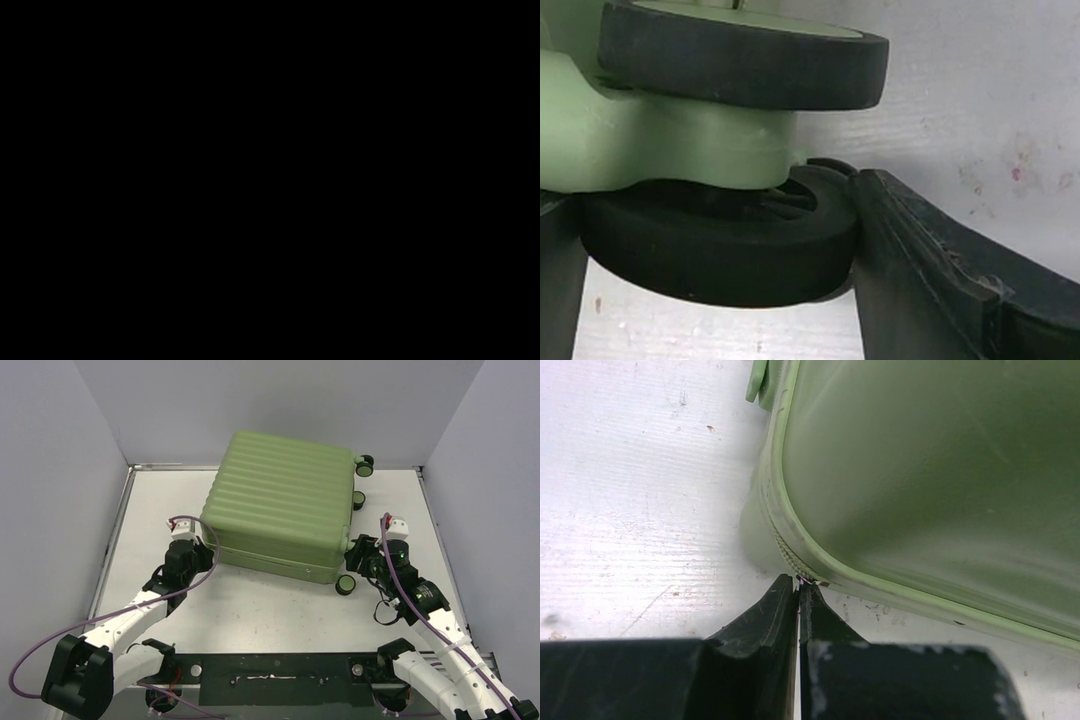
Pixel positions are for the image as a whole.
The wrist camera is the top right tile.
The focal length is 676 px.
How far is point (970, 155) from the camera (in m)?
0.306
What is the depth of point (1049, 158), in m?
0.297
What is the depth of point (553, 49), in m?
0.131
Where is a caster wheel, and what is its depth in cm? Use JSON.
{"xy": [716, 259], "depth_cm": 10.5}
